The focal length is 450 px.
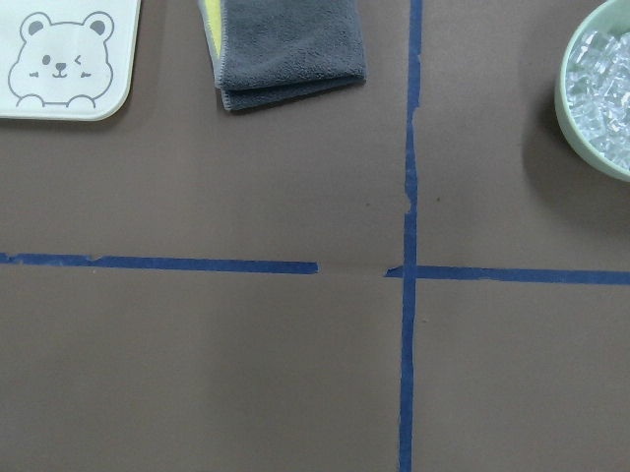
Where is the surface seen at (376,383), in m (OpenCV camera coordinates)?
(0.046, 0.115, 0.350)

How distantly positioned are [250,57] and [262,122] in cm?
5.2

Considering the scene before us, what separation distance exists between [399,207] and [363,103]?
9.1cm

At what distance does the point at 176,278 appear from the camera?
0.38 meters

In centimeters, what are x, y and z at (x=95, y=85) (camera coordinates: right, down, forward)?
(-19.5, -13.2, 40.2)

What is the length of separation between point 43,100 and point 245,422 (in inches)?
13.05

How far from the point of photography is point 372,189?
365 mm

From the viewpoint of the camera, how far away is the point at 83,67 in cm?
40.6

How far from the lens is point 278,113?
1.251 ft

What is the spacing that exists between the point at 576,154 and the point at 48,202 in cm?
43.8

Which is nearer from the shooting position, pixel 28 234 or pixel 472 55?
pixel 472 55

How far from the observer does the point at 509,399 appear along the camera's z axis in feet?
1.10

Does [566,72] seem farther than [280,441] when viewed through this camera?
No

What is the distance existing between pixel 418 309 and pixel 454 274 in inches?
1.50

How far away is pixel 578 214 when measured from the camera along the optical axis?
34.4cm

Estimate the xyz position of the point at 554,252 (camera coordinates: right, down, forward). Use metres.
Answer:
(0.180, 0.013, 0.343)

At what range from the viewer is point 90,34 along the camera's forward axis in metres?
0.41

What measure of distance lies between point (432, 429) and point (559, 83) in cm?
26.1

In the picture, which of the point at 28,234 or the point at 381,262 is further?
the point at 28,234

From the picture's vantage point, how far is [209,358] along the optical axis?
1.206ft

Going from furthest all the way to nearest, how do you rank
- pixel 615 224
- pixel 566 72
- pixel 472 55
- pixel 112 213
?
pixel 112 213 → pixel 472 55 → pixel 615 224 → pixel 566 72

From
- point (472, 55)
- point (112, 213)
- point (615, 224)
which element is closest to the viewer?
point (615, 224)

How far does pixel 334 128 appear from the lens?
1.227 ft
